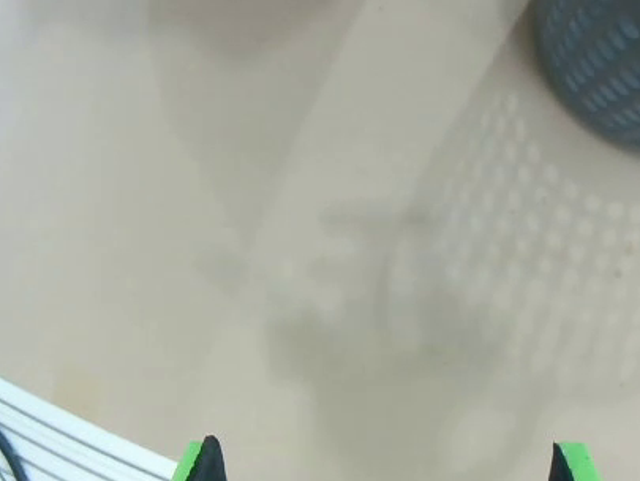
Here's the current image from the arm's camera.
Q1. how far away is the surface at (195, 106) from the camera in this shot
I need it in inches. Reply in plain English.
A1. The surface at (195, 106) sits 16.9 inches from the camera.

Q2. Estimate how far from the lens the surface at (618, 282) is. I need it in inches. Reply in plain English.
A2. The camera is separated from the surface at (618, 282) by 15.6 inches.

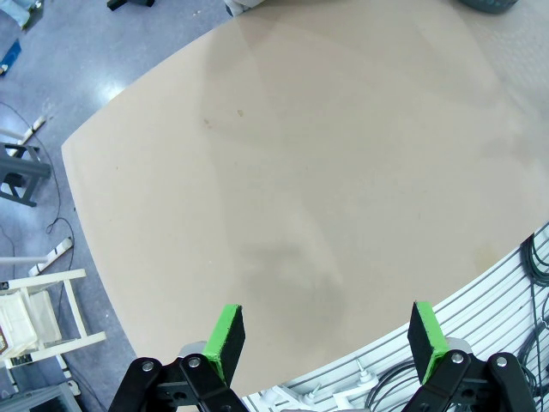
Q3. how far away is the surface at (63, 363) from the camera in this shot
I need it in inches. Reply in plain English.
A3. The surface at (63, 363) sits 59.1 inches from the camera.

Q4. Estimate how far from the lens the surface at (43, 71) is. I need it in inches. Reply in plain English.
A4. The camera is separated from the surface at (43, 71) by 65.7 inches.

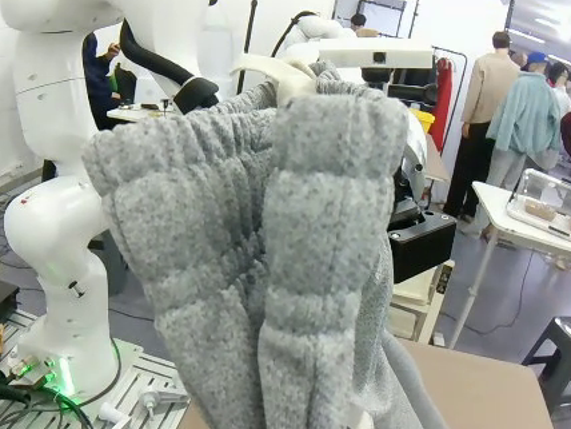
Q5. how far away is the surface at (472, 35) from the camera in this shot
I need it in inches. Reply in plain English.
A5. The surface at (472, 35) sits 156.0 inches from the camera.

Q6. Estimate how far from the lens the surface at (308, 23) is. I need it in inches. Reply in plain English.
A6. The camera is separated from the surface at (308, 23) by 82.8 inches.

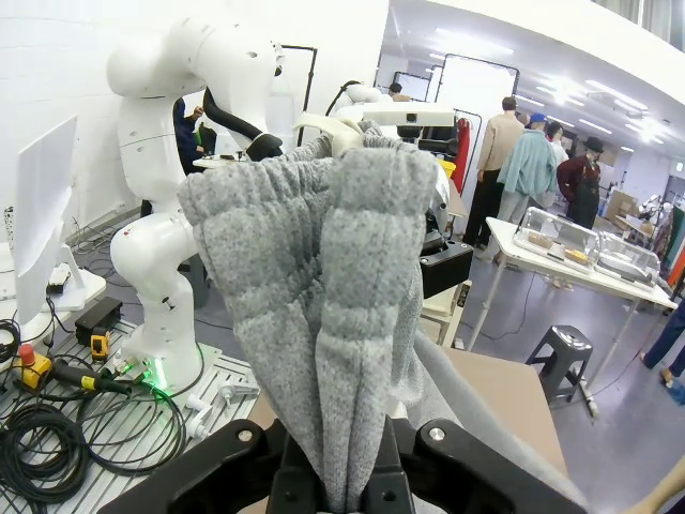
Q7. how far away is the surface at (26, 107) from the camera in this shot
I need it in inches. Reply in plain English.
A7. The surface at (26, 107) sits 69.8 inches from the camera.

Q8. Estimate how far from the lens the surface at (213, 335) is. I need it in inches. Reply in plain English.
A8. The camera is separated from the surface at (213, 335) by 82.9 inches.

